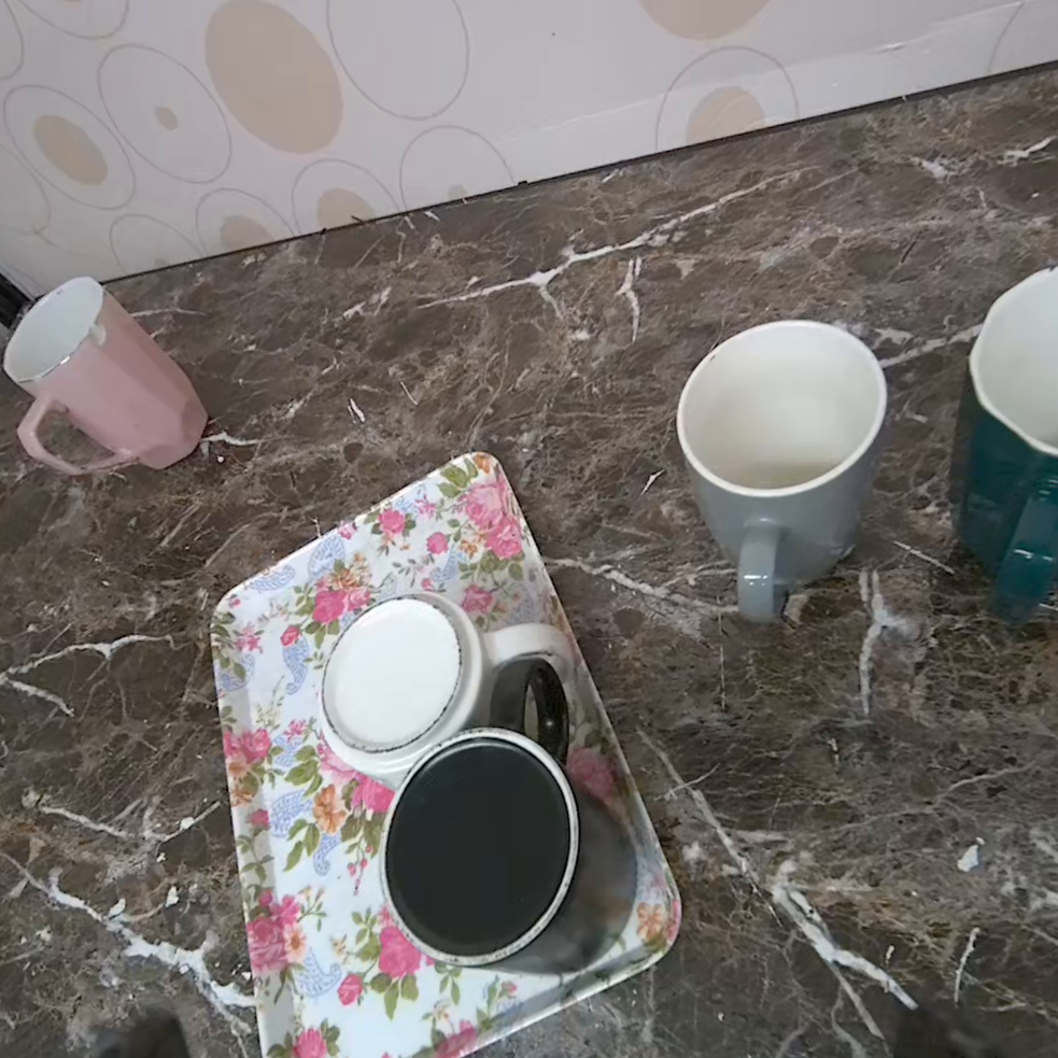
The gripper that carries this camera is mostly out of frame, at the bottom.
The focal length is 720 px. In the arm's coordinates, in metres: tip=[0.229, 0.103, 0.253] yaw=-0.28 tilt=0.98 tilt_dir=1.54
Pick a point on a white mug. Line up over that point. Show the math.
White mug: pixel (409, 674)
Going straight down, the gripper lands at: (740, 1033)
Gap right in the image ≈ -0.117 m
Gap up in the image ≈ 0.133 m
Image right, in the arm's axes = (cos(yaw), sin(yaw)) = (cos(-0.28), sin(-0.28)) = (0.961, -0.276)
Image up, in the arm's axes = (-sin(yaw), cos(yaw)) = (0.276, 0.961)
Move = gap right * image right + gap up * image up = -0.117 * (0.961, -0.276) + 0.133 * (0.276, 0.961) = (-0.076, 0.160) m
Target = tip + move = (0.229, 0.103) + (-0.076, 0.160) = (0.153, 0.263) m
Distance to move = sqrt((-0.076)^2 + 0.160^2) = 0.177 m
Lined up already (within 0.02 m)? 0.177 >= 0.02, so no
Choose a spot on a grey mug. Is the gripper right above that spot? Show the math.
Grey mug: pixel (781, 405)
Going straight down, the gripper lands at: (740, 1033)
Gap right in the image ≈ 0.054 m
Gap up in the image ≈ 0.226 m
Image right, in the arm's axes = (cos(yaw), sin(yaw)) = (cos(-0.28), sin(-0.28)) = (0.961, -0.276)
Image up, in the arm's axes = (-sin(yaw), cos(yaw)) = (0.276, 0.961)
Move = gap right * image right + gap up * image up = 0.054 * (0.961, -0.276) + 0.226 * (0.276, 0.961) = (0.114, 0.202) m
Target = tip + move = (0.229, 0.103) + (0.114, 0.202) = (0.343, 0.305) m
Distance to move = sqrt(0.114^2 + 0.202^2) = 0.232 m
Lined up (within 0.02 m)? 0.232 >= 0.02, so no
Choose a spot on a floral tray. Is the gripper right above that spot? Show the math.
Floral tray: pixel (372, 1014)
Going straight down, the gripper lands at: (740, 1033)
Gap right in the image ≈ -0.173 m
Gap up in the image ≈ 0.008 m
Image right, in the arm's axes = (cos(yaw), sin(yaw)) = (cos(-0.28), sin(-0.28)) = (0.961, -0.276)
Image up, in the arm's axes = (-sin(yaw), cos(yaw)) = (0.276, 0.961)
Move = gap right * image right + gap up * image up = -0.173 * (0.961, -0.276) + 0.008 * (0.276, 0.961) = (-0.164, 0.055) m
Target = tip + move = (0.229, 0.103) + (-0.164, 0.055) = (0.065, 0.158) m
Distance to move = sqrt((-0.164)^2 + 0.055^2) = 0.173 m
Lined up (within 0.02 m)? 0.173 >= 0.02, so no
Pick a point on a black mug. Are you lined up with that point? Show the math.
Black mug: pixel (502, 852)
Going straight down, the gripper lands at: (740, 1033)
Gap right in the image ≈ -0.067 m
Gap up in the image ≈ 0.055 m
Image right, in the arm's axes = (cos(yaw), sin(yaw)) = (cos(-0.28), sin(-0.28)) = (0.961, -0.276)
Image up, in the arm's axes = (-sin(yaw), cos(yaw)) = (0.276, 0.961)
Move = gap right * image right + gap up * image up = -0.067 * (0.961, -0.276) + 0.055 * (0.276, 0.961) = (-0.049, 0.071) m
Target = tip + move = (0.229, 0.103) + (-0.049, 0.071) = (0.180, 0.174) m
Distance to move = sqrt((-0.049)^2 + 0.071^2) = 0.086 m
Lined up (within 0.02 m)? 0.086 >= 0.02, so no
